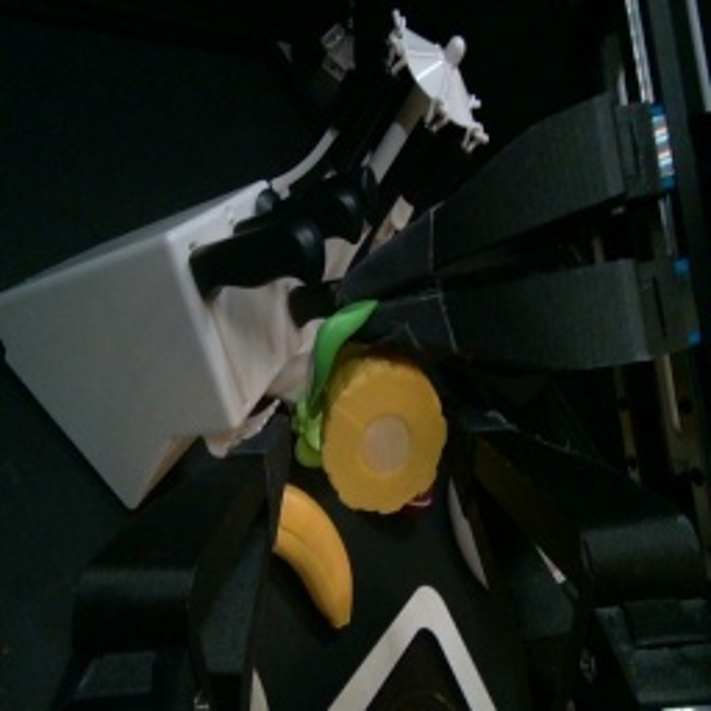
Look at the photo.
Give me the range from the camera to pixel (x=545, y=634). Around 0.101 m.
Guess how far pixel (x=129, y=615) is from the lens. Around 0.069 m.
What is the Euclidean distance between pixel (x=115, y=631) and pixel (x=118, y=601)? Around 0.003 m.
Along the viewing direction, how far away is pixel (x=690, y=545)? Around 0.072 m.
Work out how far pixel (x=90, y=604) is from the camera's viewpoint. Around 0.069 m.
